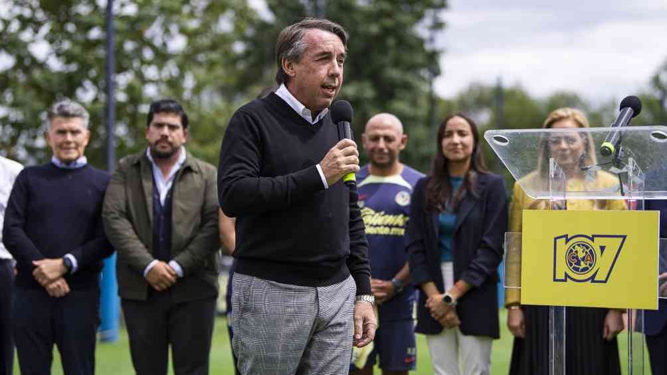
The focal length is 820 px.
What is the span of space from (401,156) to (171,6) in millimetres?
15843

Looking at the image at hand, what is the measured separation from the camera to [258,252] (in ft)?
11.1

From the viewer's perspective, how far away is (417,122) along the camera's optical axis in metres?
30.0

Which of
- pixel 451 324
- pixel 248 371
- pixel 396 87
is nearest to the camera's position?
pixel 248 371

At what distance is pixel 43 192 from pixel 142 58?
9.99 meters

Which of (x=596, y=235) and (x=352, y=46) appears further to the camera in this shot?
(x=352, y=46)

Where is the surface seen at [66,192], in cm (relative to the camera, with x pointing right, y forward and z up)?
(-188, 573, -4)

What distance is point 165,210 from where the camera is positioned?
5.61m

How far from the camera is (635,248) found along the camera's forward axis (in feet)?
11.5

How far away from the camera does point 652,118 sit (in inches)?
1451

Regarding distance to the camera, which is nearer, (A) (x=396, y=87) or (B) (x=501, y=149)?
(B) (x=501, y=149)

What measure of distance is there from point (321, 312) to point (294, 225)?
15.0 inches

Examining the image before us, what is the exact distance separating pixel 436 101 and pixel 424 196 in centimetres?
2424

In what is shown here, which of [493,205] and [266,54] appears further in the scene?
[266,54]

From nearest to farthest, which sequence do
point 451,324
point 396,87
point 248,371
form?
point 248,371
point 451,324
point 396,87

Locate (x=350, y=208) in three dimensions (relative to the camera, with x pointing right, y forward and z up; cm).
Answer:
(8, 381, -10)

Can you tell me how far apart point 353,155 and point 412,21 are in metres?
27.7

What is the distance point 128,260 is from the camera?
5.43 m

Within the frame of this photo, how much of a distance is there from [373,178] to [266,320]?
3044mm

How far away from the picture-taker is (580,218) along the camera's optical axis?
3566mm

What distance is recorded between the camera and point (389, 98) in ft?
99.4

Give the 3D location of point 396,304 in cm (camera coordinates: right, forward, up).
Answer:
(47, 602, -86)

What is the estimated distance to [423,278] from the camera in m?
5.65
